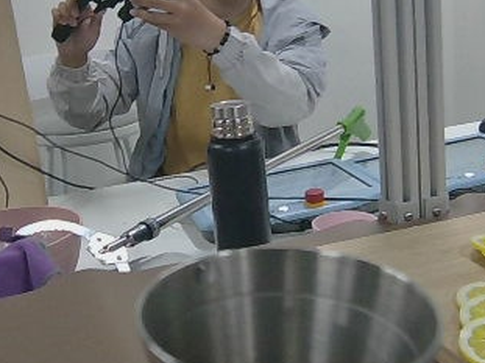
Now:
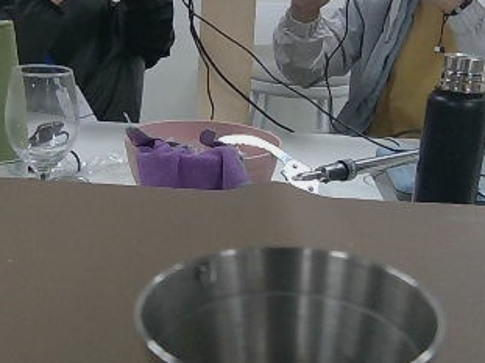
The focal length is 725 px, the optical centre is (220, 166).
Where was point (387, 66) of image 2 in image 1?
[167, 99]
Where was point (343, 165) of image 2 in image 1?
[146, 226]
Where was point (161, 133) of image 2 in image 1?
out of view
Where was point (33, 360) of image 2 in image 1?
out of view
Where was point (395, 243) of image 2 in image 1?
hidden
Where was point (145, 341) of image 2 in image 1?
on the gripper
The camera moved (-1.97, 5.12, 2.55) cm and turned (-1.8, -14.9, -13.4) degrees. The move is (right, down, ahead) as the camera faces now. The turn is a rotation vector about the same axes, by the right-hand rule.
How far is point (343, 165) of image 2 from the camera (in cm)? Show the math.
Same point in image 1: (146, 226)
Lens distortion: small
With the camera's turn undone = (146, 226) rotated by (1.8, 14.9, 13.4) degrees = (325, 207)
Disparity in y = 207 - 165 = 42 px
Pixels from centre = 207 - 166 = 41 px
Depth = (focal length * move down - pixels from centre * move ahead) / disparity = (725 * 5.12 - 41 * 2.55) / 42 = (3712 - 104.55) / 42 = 3607.45 / 42 = 85.9 cm
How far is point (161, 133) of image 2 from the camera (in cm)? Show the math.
Same point in image 1: out of view, so can't triangulate
Estimated depth ≈ 95.3 cm
